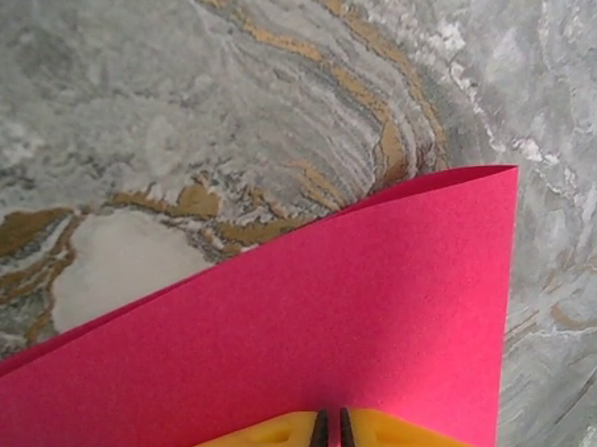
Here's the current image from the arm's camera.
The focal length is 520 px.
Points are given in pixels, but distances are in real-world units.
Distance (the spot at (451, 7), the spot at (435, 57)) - 0.007 m.
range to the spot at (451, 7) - 0.077 m.
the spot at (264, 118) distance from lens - 0.066 m.
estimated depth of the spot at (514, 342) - 0.121 m.
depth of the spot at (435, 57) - 0.078 m.
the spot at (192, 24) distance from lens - 0.058 m.
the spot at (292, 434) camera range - 0.076 m.
